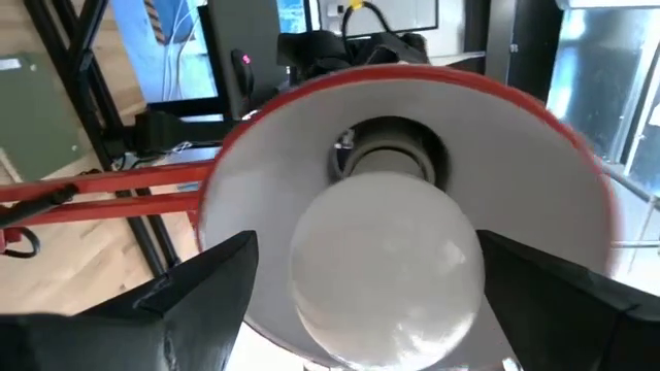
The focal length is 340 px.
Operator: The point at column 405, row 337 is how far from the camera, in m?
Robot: 0.085 metres.
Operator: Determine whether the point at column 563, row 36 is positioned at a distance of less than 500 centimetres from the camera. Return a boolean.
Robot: True
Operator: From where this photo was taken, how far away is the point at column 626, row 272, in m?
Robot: 2.496 metres.
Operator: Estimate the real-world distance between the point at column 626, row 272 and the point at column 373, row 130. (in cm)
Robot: 328.1 centimetres.
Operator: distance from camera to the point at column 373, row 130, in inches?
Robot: 5.0 inches.
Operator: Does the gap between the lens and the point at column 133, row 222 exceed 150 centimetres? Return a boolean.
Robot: False
